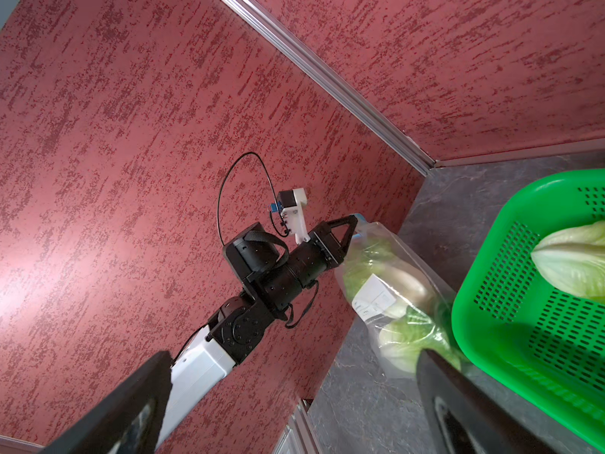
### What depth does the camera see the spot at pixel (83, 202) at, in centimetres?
50.8

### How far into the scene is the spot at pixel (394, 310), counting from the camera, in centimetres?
45.1

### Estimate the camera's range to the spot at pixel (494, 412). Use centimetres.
6.9

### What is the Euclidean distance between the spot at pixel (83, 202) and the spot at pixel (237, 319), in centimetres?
44.0

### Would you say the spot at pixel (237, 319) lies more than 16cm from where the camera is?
yep

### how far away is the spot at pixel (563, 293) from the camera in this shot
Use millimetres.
373

